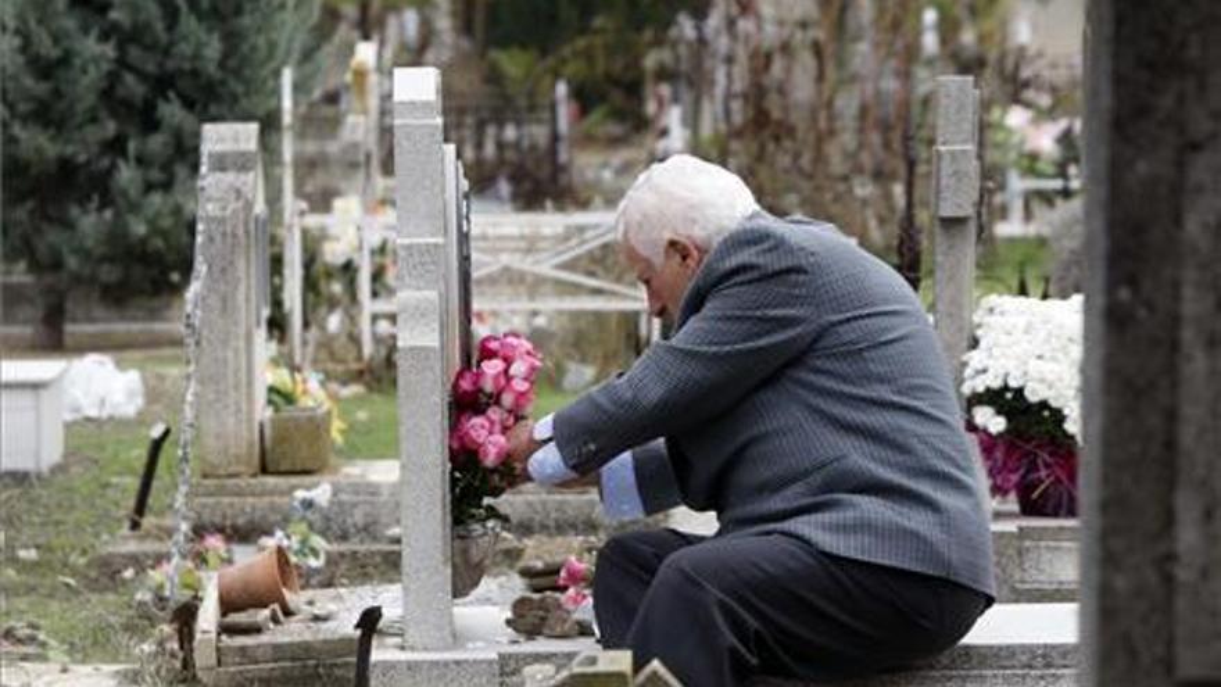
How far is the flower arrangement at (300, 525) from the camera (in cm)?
1306.9
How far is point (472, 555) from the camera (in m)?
9.64
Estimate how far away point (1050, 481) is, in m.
12.24
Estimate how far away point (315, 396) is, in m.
16.01
